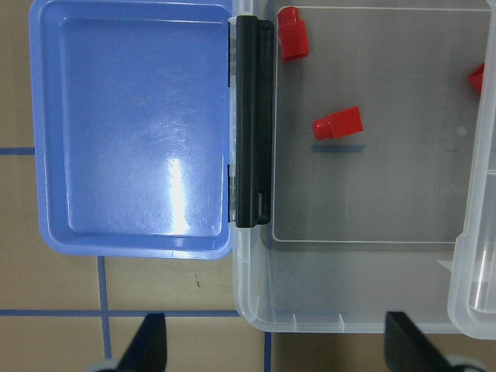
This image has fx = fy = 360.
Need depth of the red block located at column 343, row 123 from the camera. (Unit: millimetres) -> 437
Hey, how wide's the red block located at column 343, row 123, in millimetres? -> 30
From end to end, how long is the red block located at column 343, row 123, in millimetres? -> 58
